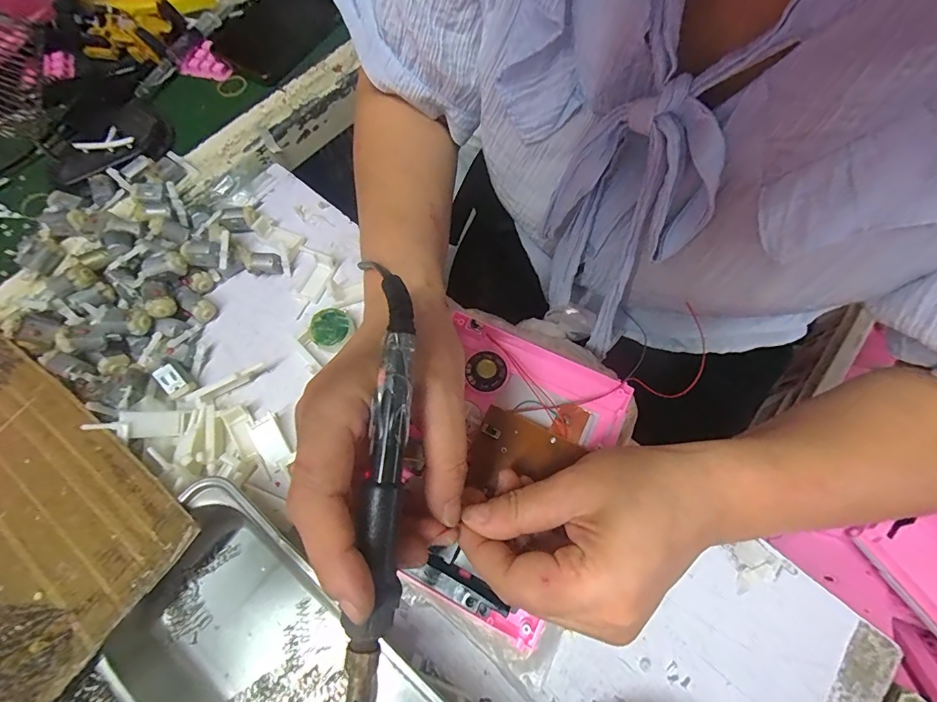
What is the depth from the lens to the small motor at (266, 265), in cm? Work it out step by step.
Edges: (243, 264), (282, 263)
Actual size across the line of sight: about 3.2 cm
Apparent size = sqrt((282 - 243)^2 + (264 - 263)^2) = 39 px
Focal length: about 420 px
Depth = focal length * actual size / apparent size = 420 * 3.2 / 39 = 34.5 cm
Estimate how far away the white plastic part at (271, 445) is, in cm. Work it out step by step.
Edges: (257, 419), (284, 470)
Actual size across the line of sight: about 4.1 cm
Apparent size = sqrt((284 - 257)^2 + (470 - 419)^2) = 58 px
Depth = focal length * actual size / apparent size = 420 * 4.1 / 58 = 29.7 cm
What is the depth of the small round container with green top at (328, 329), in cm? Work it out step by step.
Edges: (346, 311), (317, 347)
Actual size across the line of sight: about 3.6 cm
Apparent size = sqrt((346 - 317)^2 + (347 - 311)^2) = 46 px
Depth = focal length * actual size / apparent size = 420 * 3.6 / 46 = 32.9 cm
